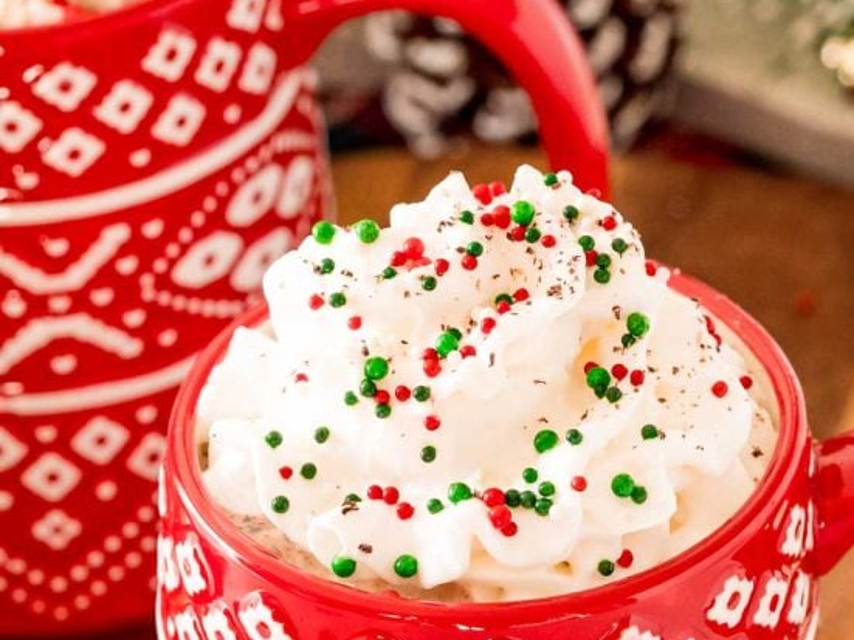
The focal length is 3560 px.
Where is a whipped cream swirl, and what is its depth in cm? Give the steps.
Location: (481, 403)
Edges: (199, 403), (758, 403)
Size in pixels = 758 - 199 = 559 px
Physical size ~ 7.1 cm
Depth = focal length * physical size / size in pixels = 3560 * 7.1 / 559 = 45.2 cm
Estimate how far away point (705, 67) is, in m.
0.840
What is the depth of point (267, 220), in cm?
57.5
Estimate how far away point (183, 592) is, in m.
0.463
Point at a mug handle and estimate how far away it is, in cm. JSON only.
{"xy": [475, 6], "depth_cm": 57.1}
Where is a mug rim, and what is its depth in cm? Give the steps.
Location: (493, 608)
Edges: (196, 524), (797, 457)
Size in pixels = sqrt((797 - 196)**2 + (524 - 457)**2) = 605 px
Physical size ~ 7.7 cm
Depth = focal length * physical size / size in pixels = 3560 * 7.7 / 605 = 45.3 cm
